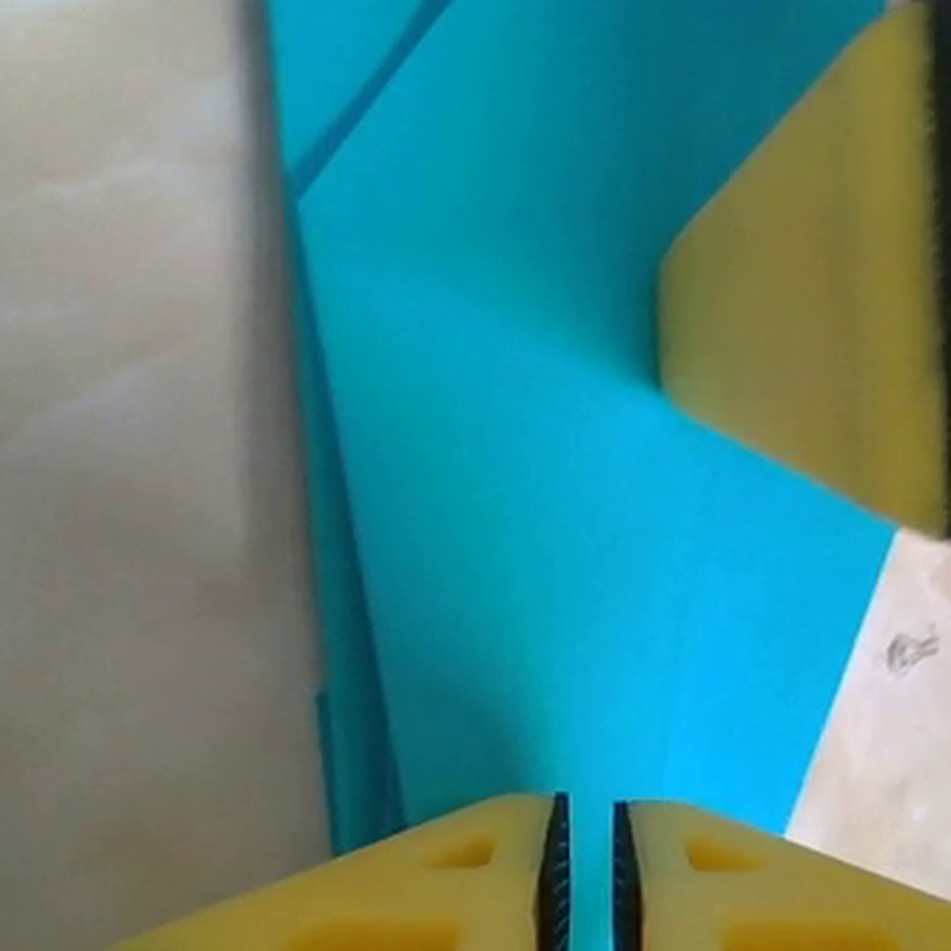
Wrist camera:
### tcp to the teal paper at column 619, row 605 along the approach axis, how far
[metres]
0.031 metres more.

